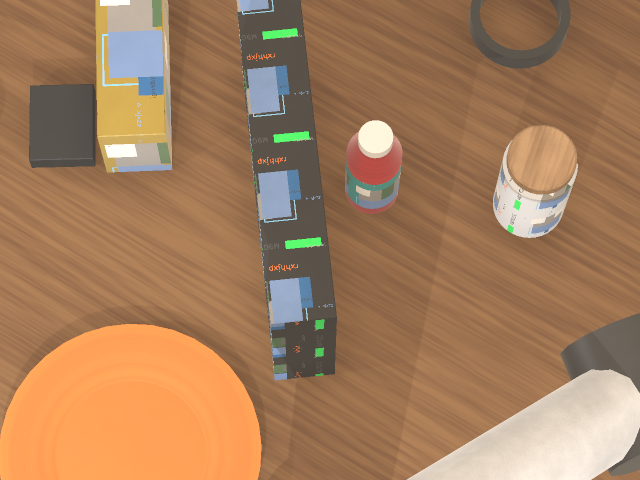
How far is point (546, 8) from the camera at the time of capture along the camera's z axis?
6.816 feet

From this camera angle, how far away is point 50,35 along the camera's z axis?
2.068 meters

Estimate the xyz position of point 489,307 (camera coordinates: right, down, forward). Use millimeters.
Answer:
(153, 61, 1991)

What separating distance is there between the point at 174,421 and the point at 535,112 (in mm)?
441

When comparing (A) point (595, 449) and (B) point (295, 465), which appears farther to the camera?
(B) point (295, 465)

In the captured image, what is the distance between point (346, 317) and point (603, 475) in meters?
0.268

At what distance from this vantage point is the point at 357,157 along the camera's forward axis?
1.913 meters

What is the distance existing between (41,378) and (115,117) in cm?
24.1

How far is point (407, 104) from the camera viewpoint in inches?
80.66

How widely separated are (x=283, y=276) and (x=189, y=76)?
332 millimetres

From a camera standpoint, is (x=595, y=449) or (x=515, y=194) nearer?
(x=595, y=449)

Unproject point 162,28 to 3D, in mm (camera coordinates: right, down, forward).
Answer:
(-140, -189, 1965)

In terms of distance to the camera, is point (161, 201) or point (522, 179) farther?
point (161, 201)

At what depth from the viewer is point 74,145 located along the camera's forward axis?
79.23 inches

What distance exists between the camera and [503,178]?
6.289 ft

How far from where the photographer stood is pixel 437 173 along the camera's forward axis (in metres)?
2.029

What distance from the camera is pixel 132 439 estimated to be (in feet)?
6.400
